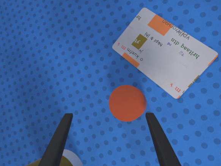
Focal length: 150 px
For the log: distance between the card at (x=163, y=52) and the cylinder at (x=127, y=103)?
The distance is about 62 mm.
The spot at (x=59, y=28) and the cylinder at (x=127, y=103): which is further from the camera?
Farther: the spot at (x=59, y=28)
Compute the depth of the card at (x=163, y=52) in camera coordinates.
Approximately 147 mm.
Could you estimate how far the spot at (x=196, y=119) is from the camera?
The camera is 133 mm from the spot at (x=196, y=119).
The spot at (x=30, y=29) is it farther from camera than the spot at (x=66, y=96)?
Yes.
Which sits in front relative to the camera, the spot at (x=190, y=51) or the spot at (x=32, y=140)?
It's the spot at (x=190, y=51).
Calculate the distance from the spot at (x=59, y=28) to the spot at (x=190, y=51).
About 153 mm, straight-line.
